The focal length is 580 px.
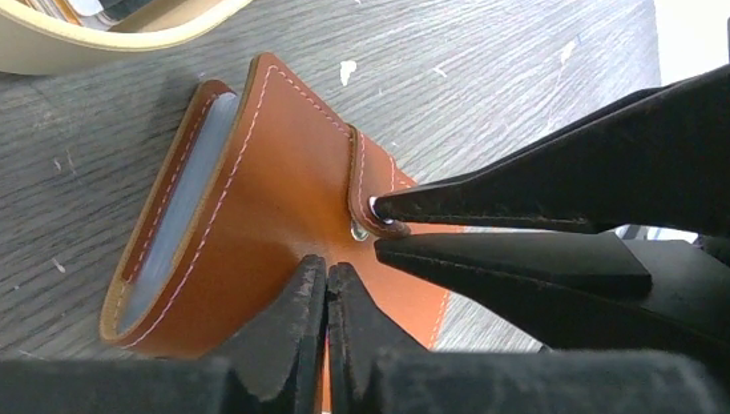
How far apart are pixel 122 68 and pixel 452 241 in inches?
3.60

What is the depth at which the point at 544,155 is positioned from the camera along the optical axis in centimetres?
10.6

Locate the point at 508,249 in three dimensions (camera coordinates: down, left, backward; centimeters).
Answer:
(1.0, -3.3, -13.6)

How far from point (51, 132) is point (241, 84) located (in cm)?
5.7

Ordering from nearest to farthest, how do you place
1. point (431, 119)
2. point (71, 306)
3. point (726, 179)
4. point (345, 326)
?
1. point (726, 179)
2. point (345, 326)
3. point (71, 306)
4. point (431, 119)

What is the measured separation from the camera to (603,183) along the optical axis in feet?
0.313

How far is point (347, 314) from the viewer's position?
10.0 centimetres

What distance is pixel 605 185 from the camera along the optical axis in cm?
9.5

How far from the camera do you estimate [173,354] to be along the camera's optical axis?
12.0 centimetres

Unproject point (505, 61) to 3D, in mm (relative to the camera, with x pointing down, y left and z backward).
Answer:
(-76, -73, -305)

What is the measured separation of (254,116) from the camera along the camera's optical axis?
0.132 meters

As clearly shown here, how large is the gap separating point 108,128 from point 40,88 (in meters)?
0.017

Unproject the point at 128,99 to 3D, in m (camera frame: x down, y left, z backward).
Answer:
(-0.026, 0.057, -0.134)

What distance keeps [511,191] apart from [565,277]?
19mm

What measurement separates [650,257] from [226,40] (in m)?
0.119

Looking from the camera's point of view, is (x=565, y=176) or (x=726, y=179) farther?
(x=565, y=176)

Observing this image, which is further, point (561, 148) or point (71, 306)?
point (71, 306)

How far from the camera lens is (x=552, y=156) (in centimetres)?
10.5

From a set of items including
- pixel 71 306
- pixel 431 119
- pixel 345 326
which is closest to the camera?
pixel 345 326

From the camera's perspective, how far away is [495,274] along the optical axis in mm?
123

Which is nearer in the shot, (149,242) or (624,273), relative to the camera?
(624,273)

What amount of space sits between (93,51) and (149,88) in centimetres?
5.4

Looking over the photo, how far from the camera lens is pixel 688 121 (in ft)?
0.252
